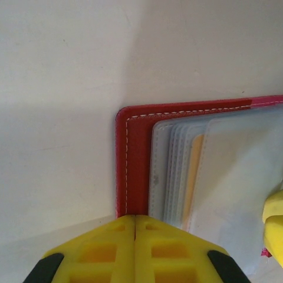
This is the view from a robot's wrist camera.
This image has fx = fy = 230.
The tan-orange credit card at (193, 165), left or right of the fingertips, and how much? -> About 0.02 metres to the right, I think.
